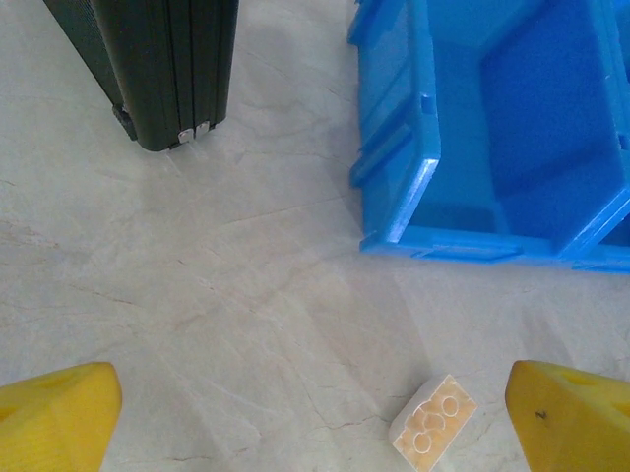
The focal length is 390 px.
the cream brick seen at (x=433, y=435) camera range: 26.1 cm.
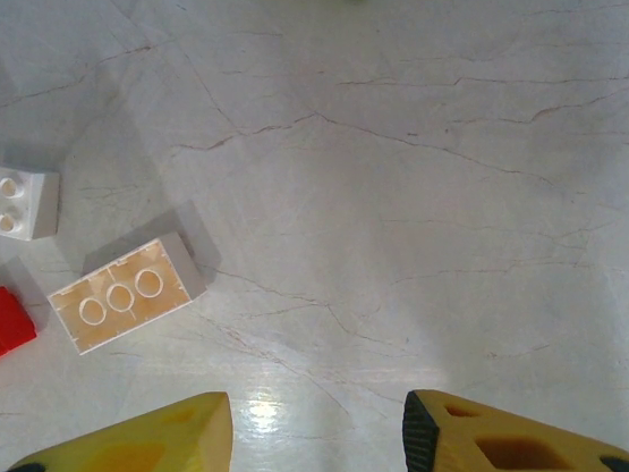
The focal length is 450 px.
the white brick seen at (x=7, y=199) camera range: 20.1 cm.
